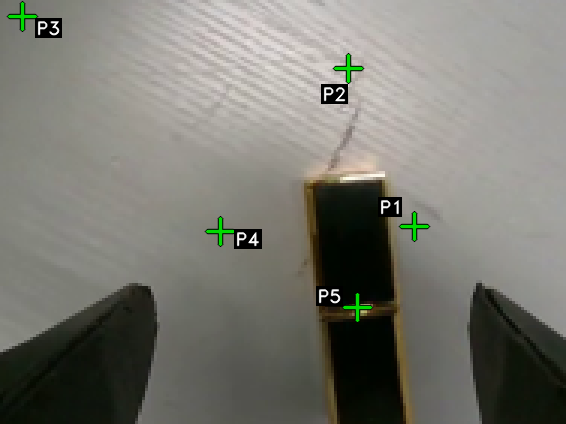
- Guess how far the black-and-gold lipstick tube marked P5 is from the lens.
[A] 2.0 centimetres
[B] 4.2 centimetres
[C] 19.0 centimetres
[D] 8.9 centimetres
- C
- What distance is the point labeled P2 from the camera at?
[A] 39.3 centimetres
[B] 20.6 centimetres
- B
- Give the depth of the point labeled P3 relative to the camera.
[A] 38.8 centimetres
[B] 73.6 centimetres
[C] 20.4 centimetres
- C
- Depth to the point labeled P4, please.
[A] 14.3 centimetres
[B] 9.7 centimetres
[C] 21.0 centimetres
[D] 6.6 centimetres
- C
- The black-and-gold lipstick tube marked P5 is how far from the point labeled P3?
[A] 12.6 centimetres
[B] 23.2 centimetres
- A
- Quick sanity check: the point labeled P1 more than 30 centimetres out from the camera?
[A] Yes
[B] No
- B
